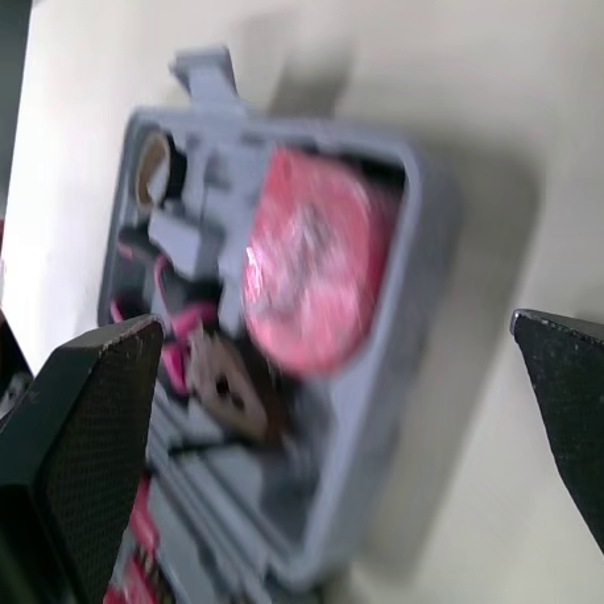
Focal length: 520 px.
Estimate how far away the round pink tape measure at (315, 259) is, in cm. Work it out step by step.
Real size ≈ 5.6 cm
Opposite edges: (287, 372), (340, 161)
Size in the image = √((340 − 287)² + (372 − 161)²) = 218 px
Depth = focal length × real size / size in the image = 520 × 5.6 / 218 = 13.4 cm
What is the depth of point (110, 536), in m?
0.072
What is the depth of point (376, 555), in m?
0.128
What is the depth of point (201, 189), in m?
0.207
